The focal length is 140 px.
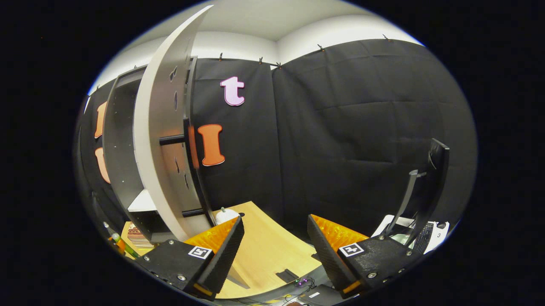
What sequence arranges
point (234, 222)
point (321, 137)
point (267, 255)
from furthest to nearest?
point (321, 137), point (267, 255), point (234, 222)

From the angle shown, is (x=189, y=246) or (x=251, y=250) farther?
(x=251, y=250)

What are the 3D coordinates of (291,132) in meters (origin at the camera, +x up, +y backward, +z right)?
(0.199, -0.996, 0.136)

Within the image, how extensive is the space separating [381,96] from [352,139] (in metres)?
0.318

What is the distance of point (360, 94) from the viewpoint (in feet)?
1.766

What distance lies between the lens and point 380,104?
1.524ft

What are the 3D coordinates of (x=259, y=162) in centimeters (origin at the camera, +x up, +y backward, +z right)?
(-5.8, -103.2, -10.4)

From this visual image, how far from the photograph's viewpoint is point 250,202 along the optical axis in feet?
3.033

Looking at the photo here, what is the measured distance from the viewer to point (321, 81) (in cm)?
70.8

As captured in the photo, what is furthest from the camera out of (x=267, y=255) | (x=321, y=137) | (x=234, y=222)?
(x=321, y=137)

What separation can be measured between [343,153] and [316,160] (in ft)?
0.678

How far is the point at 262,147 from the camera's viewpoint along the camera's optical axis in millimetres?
1030

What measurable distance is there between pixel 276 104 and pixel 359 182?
912mm

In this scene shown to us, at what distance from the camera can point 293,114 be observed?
0.954 meters

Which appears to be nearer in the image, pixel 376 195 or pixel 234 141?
pixel 376 195

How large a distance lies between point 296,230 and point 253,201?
0.534 m

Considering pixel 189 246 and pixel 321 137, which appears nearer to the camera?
pixel 189 246

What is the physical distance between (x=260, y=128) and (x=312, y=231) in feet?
3.150

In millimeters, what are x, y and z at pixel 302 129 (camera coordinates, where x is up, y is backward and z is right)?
(211, -912, 200)

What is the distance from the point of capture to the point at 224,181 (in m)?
0.871

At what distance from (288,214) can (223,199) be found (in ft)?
2.045

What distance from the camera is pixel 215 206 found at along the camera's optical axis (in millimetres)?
833

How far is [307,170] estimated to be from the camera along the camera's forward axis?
3.026 feet
